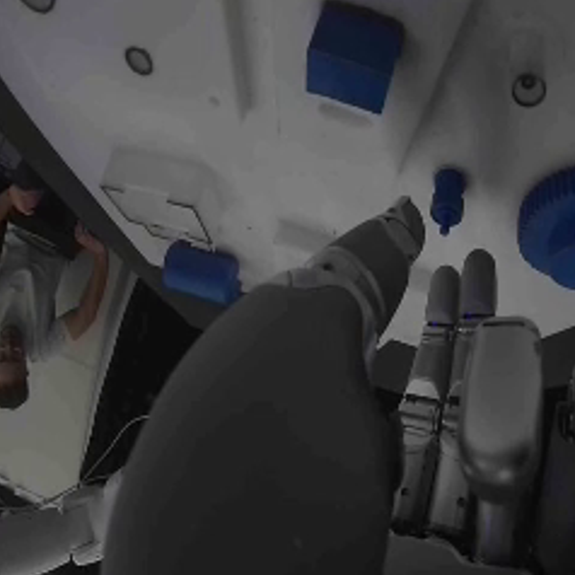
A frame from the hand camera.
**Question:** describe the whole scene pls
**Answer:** A dark robotic hand with grey fingers reaches over a white work surface with several blue parts on it, including a block, a small peg-like piece, a ridged round part and a cylinder-like piece. There's also a clear or whitish box-like item on the surface. A person appears upside down at the left edge, and the image is quite dim.

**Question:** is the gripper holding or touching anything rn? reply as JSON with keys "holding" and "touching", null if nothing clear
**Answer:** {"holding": null, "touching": null}

**Question:** Straight-line distance, the small blue peg located at (450, 196) to the point at (73, 281) (centimetres)? Format: JSON
**Answer:** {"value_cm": 167.7}

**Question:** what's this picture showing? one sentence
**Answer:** A robot hand over a white surface with a few blue parts on it, with a person visible off to the left.

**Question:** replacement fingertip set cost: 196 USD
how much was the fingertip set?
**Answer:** 196 USD

**Question:** Is the camera closer to the point at (235, 286) than to the point at (382, 165)? Format: JSON
**Answer:** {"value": false}

**Question:** what is distance of the small blue peg located at (450, 196) to the camera
Give it in centimetres. Format: JSON
**Answer:** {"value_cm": 11.1}

